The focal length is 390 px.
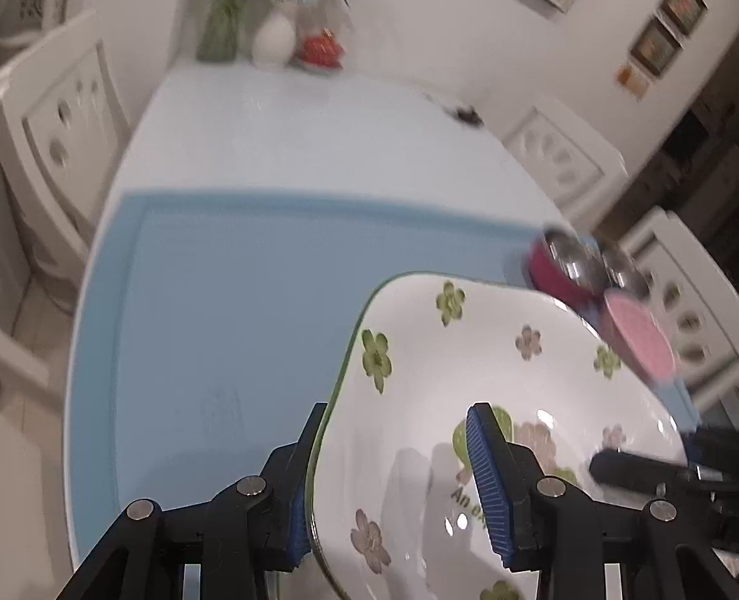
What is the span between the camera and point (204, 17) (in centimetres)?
60.2

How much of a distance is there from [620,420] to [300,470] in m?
0.168

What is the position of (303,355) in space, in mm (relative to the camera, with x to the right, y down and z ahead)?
(-53, 44, 298)

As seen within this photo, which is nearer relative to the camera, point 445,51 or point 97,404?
point 97,404

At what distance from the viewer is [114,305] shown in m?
0.261

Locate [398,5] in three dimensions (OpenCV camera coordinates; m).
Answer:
(0.054, -0.735, 0.748)

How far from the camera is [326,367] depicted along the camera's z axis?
0.978ft

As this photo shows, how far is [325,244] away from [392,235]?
0.287 feet

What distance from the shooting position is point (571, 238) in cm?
48.1

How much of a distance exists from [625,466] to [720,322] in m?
0.635

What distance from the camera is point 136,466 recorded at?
197mm

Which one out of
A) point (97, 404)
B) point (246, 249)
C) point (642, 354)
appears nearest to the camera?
point (97, 404)

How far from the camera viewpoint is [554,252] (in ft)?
1.565

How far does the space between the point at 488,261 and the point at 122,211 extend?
0.428 m

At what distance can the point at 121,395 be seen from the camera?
8.75 inches

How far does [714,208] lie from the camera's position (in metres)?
3.448

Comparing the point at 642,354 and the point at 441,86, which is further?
the point at 441,86

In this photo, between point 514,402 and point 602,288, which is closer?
point 514,402

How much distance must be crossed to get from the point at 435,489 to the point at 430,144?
677 millimetres

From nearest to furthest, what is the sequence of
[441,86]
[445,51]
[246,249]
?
[246,249] → [445,51] → [441,86]

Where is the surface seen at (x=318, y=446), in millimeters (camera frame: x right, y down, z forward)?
(-13, 35, 87)

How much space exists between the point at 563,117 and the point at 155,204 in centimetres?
93.6

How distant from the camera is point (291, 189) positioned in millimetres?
441
